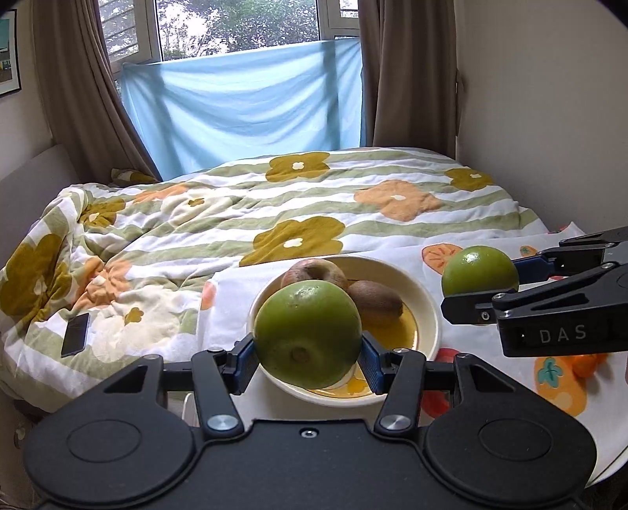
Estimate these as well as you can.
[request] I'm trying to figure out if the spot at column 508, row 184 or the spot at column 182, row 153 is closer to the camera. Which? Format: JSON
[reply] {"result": "spot at column 508, row 184"}
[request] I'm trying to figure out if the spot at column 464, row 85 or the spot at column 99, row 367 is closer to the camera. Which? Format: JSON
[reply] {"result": "spot at column 99, row 367"}
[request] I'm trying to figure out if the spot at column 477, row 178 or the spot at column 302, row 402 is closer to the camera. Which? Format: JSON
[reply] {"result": "spot at column 302, row 402"}
